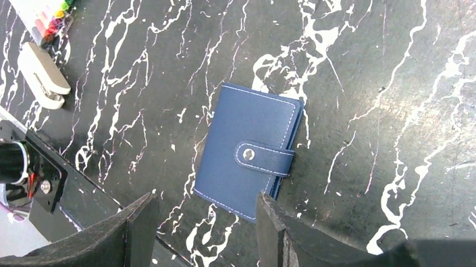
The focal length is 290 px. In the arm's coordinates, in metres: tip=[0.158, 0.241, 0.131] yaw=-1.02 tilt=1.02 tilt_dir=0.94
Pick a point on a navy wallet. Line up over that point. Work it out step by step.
Navy wallet: pixel (246, 154)
Going straight down, the gripper lands at: (283, 188)
Offset right in the picture: about -0.021 m
Offset up in the picture: about 0.029 m
Picture right, in the arm's axes = (cos(yaw), sin(yaw)) = (cos(-1.02), sin(-1.02)) = (0.523, -0.852)
Picture up, in the arm's axes = (-sin(yaw), cos(yaw)) = (0.852, 0.523)
Move = offset right * picture right + offset up * picture up = -0.021 * (0.523, -0.852) + 0.029 * (0.852, 0.523) = (0.014, 0.033) m
New position = tip + move = (0.158, 0.241) + (0.014, 0.033) = (0.172, 0.274) m
Length of the move = sqrt(0.014^2 + 0.033^2) = 0.036 m
Lined up before the move (within 0.02 m)? 0.036 >= 0.02, so no
